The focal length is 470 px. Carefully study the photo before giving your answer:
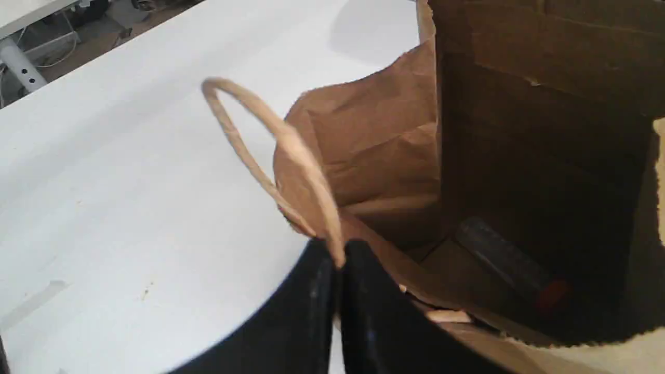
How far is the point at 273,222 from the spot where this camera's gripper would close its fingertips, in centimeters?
40.6

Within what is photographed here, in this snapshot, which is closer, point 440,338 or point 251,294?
point 440,338

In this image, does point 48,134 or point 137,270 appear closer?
point 137,270

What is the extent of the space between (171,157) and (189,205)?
104mm

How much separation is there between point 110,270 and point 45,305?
0.238 feet

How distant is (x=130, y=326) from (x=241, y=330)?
0.453 meters

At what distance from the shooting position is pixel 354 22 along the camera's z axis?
786 mm

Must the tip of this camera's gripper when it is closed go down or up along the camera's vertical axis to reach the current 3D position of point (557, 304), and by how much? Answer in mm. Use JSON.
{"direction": "down", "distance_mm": 70}

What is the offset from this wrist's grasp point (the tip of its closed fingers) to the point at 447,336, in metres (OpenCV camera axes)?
(0.017, -0.002, -0.047)

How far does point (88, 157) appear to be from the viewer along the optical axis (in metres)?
0.679

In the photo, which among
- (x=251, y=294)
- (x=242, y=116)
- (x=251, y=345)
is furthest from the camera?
(x=242, y=116)

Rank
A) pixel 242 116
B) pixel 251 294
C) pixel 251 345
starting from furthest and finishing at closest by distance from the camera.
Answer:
pixel 242 116 > pixel 251 294 > pixel 251 345

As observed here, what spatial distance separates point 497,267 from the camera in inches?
14.02

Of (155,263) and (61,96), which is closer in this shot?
(155,263)

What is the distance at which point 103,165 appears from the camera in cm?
65.6

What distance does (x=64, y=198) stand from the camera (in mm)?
625

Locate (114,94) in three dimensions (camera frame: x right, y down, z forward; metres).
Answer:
(-0.369, -0.111, 0.789)

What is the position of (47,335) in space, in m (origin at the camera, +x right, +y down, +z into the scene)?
(-0.292, 0.176, 0.478)

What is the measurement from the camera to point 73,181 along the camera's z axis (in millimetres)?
647

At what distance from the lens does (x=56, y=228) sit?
0.587 metres

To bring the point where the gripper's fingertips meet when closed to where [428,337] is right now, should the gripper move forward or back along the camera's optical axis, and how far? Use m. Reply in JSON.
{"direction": "back", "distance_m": 0.049}

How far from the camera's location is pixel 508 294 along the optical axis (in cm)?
34.8

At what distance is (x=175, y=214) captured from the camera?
22.05 inches

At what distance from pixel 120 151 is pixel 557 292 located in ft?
1.913

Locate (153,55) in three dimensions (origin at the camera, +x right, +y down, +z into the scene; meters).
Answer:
(-0.330, -0.189, 0.855)

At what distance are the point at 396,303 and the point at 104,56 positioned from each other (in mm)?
952

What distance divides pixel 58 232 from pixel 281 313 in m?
0.604
